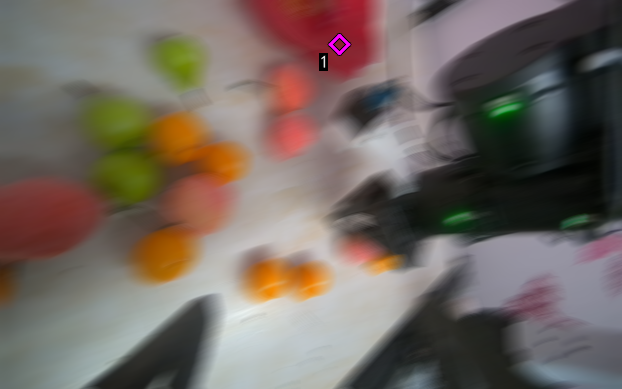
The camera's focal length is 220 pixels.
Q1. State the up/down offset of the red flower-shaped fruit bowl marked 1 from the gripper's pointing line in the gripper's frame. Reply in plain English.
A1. Around 11.7 centimetres up, I think.

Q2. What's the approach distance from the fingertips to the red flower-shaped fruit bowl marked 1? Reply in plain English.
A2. Around 30.5 centimetres to go.

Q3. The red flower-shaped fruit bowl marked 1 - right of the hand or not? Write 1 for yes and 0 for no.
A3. 1

